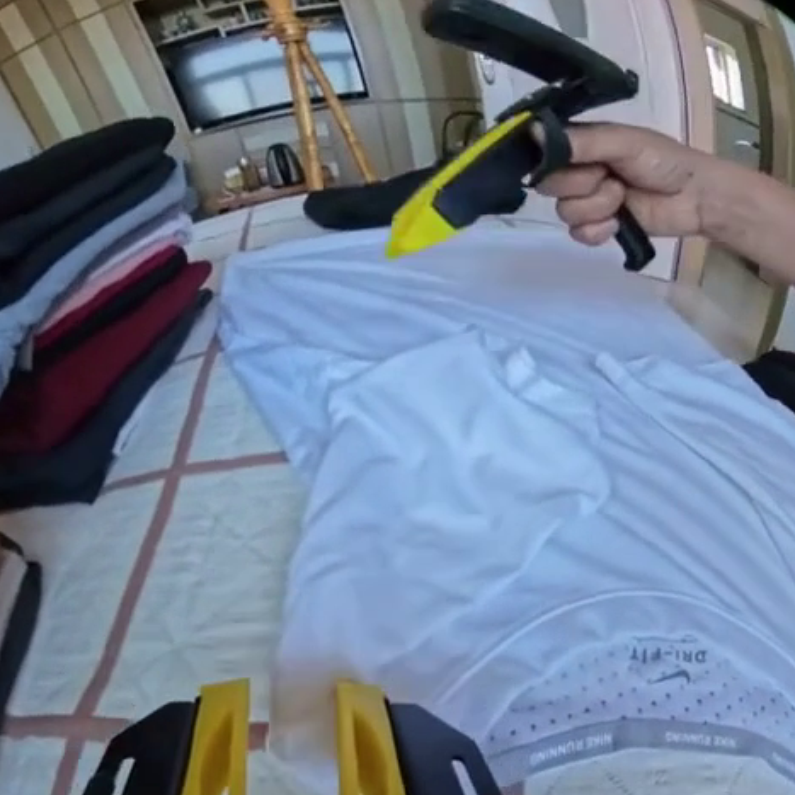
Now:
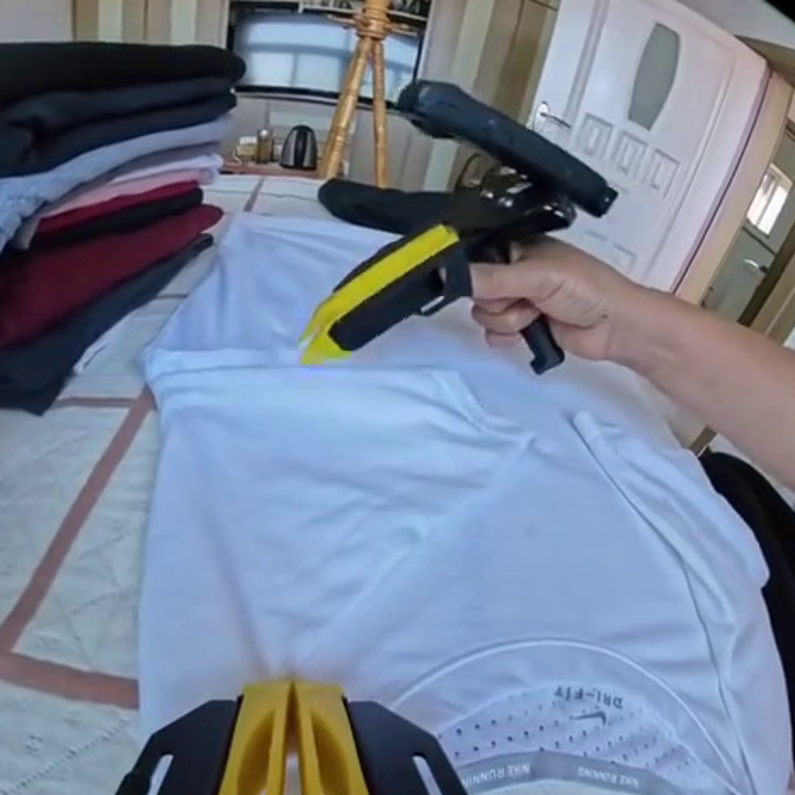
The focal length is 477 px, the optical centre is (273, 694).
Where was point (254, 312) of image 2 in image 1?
[271, 350]
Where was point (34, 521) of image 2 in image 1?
[100, 600]
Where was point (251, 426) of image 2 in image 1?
[272, 466]
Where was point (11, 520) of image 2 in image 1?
[81, 602]
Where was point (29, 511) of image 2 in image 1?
[95, 591]
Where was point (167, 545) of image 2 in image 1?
[211, 598]
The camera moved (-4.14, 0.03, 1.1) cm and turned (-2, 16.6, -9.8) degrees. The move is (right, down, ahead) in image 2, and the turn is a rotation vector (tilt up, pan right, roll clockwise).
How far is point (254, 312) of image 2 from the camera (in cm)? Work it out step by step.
In image 1: (271, 350)
Lens distortion: too large to triangulate
Depth ≈ 31.9 cm
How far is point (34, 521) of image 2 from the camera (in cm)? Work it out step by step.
In image 1: (100, 600)
Lens distortion: too large to triangulate
Depth ≈ 21.7 cm
